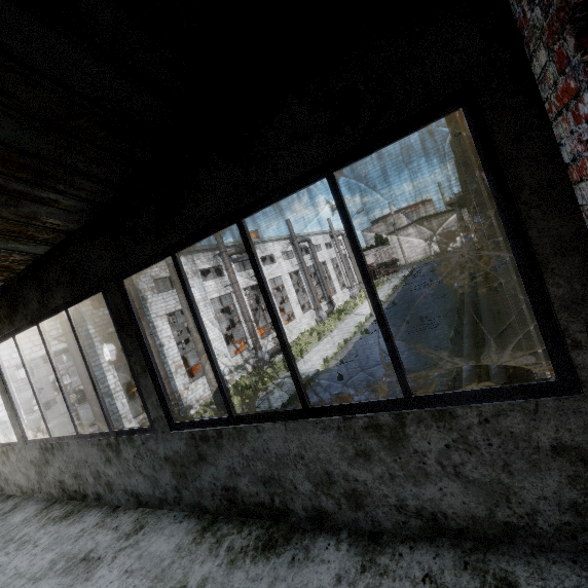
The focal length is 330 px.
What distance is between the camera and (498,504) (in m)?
1.86

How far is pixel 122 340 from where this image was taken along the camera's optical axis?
312cm

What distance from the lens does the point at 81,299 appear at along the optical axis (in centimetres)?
330

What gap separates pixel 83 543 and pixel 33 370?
3544 cm

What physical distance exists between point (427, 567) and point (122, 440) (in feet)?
9.74

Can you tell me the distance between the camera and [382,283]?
54.7 m

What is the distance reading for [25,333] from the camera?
1551 cm

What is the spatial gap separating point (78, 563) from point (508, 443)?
367 centimetres

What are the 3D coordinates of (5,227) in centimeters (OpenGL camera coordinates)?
(-258, 60, -286)

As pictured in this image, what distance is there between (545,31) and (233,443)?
2973mm

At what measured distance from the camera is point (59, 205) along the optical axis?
8.82ft

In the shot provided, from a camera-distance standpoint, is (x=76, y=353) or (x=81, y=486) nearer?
(x=81, y=486)

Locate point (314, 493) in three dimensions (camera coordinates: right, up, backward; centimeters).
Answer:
(14, -143, -243)

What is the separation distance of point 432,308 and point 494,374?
1733 centimetres

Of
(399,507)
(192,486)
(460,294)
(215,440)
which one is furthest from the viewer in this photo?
(460,294)

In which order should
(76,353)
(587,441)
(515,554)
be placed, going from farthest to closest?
(76,353) > (515,554) > (587,441)

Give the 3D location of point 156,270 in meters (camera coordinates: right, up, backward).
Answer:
(-9.61, 1.67, -22.76)

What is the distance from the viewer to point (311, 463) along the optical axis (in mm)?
2381

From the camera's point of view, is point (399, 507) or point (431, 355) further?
point (431, 355)

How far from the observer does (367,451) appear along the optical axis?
7.07 ft

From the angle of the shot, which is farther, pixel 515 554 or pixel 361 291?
pixel 361 291

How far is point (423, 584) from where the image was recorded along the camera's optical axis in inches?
72.1

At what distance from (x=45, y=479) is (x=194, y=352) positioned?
3774 cm
